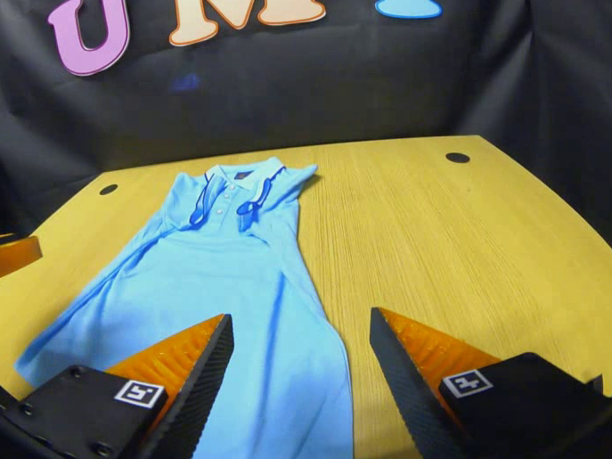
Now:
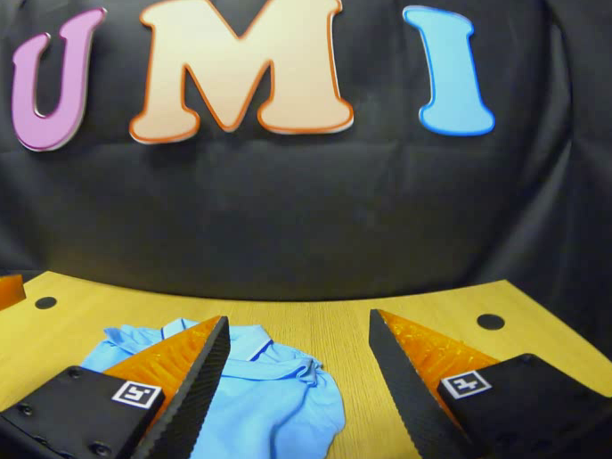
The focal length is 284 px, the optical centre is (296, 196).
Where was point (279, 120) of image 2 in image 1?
[273, 18]
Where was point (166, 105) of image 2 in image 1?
[192, 21]
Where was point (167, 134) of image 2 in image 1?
[196, 37]
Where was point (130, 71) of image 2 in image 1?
[159, 6]
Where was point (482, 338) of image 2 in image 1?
[452, 171]
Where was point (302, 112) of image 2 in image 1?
[288, 11]
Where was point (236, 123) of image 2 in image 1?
[244, 23]
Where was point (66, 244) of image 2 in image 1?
[121, 142]
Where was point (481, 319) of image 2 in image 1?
[450, 155]
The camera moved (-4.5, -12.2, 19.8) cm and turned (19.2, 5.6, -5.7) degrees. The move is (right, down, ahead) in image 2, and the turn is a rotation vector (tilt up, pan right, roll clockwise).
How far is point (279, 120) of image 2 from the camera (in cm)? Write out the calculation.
Match in image 1: (273, 18)
Lens distortion: too large to triangulate
Depth by eye ≈ 41.6 cm
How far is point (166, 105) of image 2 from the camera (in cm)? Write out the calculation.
Match in image 1: (192, 21)
Lens distortion: too large to triangulate
Depth by eye ≈ 38.3 cm
